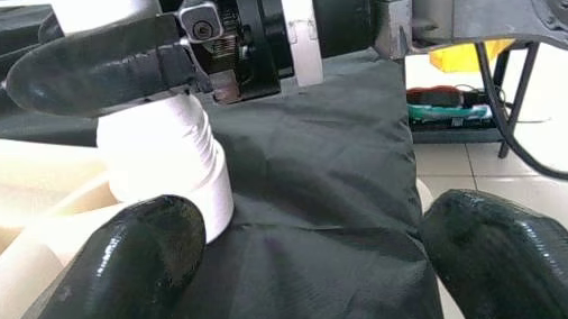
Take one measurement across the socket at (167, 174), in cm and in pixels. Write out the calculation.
Physical size ≈ 5.2 cm
Opposite edges: (113, 192), (224, 157)
Size in the image = √((224 - 113)² + (192 - 157)²) = 116 px
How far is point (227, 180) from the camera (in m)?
0.21
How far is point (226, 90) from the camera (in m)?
0.16
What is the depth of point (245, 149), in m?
0.27
